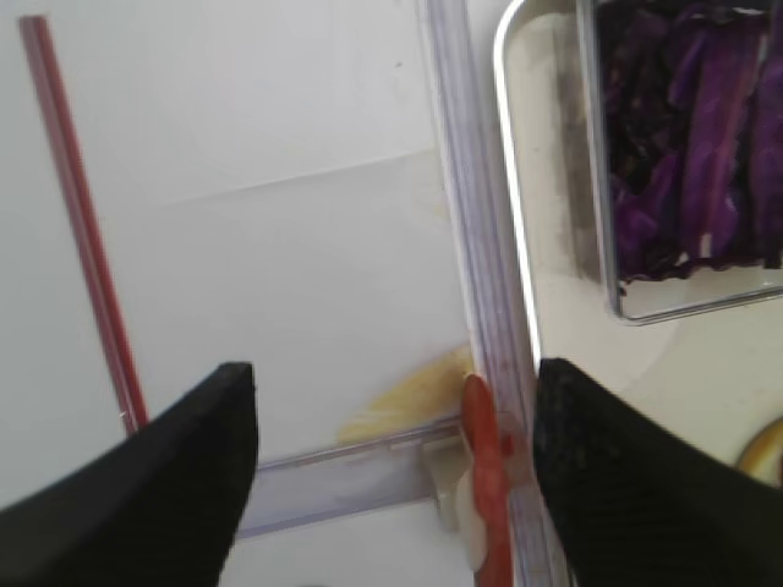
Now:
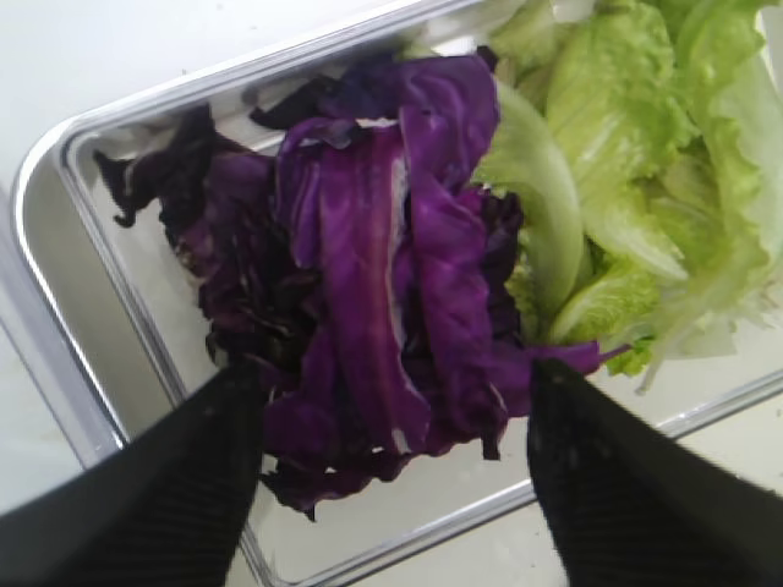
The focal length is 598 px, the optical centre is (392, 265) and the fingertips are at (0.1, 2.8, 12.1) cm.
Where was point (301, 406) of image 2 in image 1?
[634, 212]
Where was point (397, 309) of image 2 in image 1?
[736, 141]
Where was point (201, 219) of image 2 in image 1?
[610, 56]
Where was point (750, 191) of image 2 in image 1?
out of view
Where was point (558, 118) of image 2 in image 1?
out of view
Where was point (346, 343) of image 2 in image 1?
[694, 159]
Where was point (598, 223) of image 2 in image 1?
out of view
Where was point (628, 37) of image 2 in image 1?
out of view
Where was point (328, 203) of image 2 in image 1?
[709, 59]
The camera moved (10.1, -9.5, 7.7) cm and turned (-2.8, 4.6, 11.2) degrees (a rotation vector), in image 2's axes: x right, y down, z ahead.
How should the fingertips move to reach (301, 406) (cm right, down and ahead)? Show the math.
In image 1: (634, 212)
Lens distortion: small
Without the rotation = (634, 212) rotated by (2.8, -4.6, -11.2) degrees = (564, 144)
Parallax in x = 564 - 301 = 263 px
Pixels from centre = 564 - 392 = 172 px
Depth = (focal length × move right - pixels from centre × move ahead) / parallax = (598 × 10.1 - 172 × 7.7) / 263 = (6039.8 - 1324.4) / 263 = 4715.4 / 263 = 17.9 cm
Right of the camera = (x - centre x) × depth / focal length = (301 - 392) × 17.9 / 598 = -2.7 cm
Down from the camera = (y - centre y) × depth / focal length = (406 - 265) × 17.9 / 598 = 4.2 cm
Offset = (right, down, depth) - fingertips = (-2.7, 4.2, 17.9) - (0.1, 2.8, 12.1) = (-2.8, 1.4, 5.8) cm
Would closing now pinch that exact spot? no
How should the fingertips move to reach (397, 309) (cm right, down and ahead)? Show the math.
In image 1: (736, 141)
Lens distortion: small
Without the rotation = (736, 141) rotated by (2.8, -4.6, -11.2) degrees = (647, 57)
Parallax in y = 57 - 309 = -252 px
Pixels from centre = 57 - 265 = -208 px
Depth = (focal length × move down - pixels from centre × move ahead) / parallax = (598 × (-9.5) - (-208) × 7.7) / (-252) = (-5681 - (-1601.6)) / (-252) = -4079.4 / (-252) = 16.2 cm
Right of the camera = (x - centre x) × depth / focal length = (397 - 392) × 16.2 / 598 = 0.1 cm
Down from the camera = (y - centre y) × depth / focal length = (309 - 265) × 16.2 / 598 = 1.2 cm
Offset = (right, down, depth) - fingertips = (0.1, 1.2, 16.2) - (0.1, 2.8, 12.1) = (0.0, -1.6, 4.1) cm
Would closing now pinch that exact spot? no
